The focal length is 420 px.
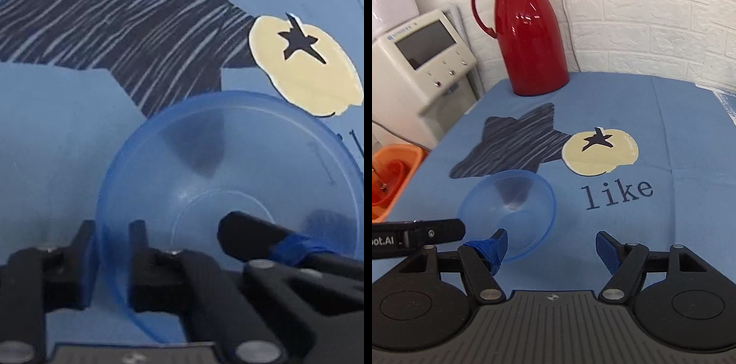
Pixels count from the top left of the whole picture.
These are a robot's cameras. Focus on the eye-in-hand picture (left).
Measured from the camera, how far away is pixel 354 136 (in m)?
0.276

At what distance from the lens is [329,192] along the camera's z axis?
18.3 centimetres

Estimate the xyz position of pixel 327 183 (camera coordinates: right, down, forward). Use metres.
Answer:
(0.066, 0.002, 0.183)

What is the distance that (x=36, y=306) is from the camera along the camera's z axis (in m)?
0.075

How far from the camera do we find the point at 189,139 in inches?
6.86

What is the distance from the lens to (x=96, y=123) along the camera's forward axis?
7.76 inches

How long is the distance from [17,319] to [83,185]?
0.116 m

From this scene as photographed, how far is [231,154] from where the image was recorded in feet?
0.606

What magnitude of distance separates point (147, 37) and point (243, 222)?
134 mm

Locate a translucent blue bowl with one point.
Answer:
[237, 166]

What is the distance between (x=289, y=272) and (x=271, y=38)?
0.746ft

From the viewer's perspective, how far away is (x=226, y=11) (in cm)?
27.7

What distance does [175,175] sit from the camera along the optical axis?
0.583 ft

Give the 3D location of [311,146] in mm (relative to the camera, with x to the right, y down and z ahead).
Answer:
(59, -15, 182)

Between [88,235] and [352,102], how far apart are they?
0.783 ft

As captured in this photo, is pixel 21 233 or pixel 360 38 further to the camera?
pixel 360 38

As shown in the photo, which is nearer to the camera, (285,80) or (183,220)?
(183,220)

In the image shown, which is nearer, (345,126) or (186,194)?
(186,194)
